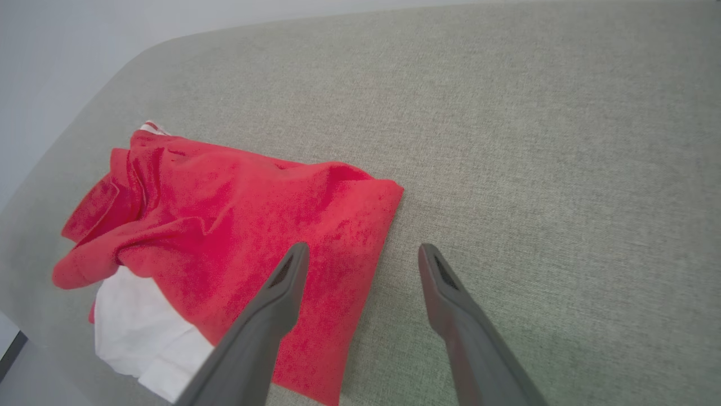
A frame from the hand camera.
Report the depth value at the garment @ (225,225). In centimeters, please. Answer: 16.3 cm
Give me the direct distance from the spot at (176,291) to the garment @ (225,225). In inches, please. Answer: 1.7 in
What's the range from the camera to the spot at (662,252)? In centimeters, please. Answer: 13.7 cm
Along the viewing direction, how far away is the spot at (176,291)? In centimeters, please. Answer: 15.3 cm
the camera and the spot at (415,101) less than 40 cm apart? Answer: yes
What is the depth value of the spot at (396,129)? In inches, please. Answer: 8.4 in
